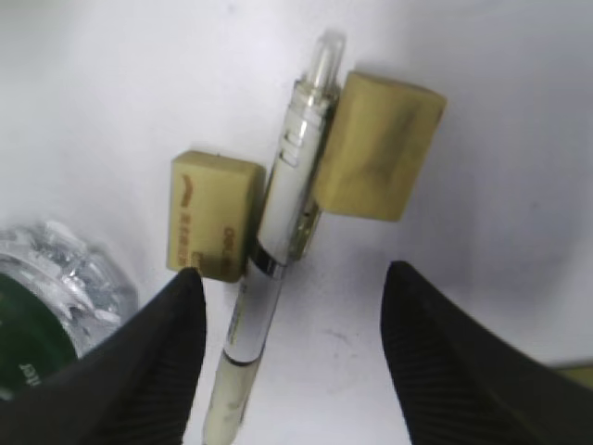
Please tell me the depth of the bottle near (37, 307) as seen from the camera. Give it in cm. 11.4 cm.
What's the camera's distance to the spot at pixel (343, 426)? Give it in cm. 15.3 cm.
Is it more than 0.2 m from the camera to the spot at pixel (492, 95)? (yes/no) No.
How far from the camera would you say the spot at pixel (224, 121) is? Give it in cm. 12.0 cm.
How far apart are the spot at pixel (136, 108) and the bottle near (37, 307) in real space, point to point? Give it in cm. 5.6 cm.
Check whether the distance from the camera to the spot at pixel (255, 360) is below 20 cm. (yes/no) Yes.
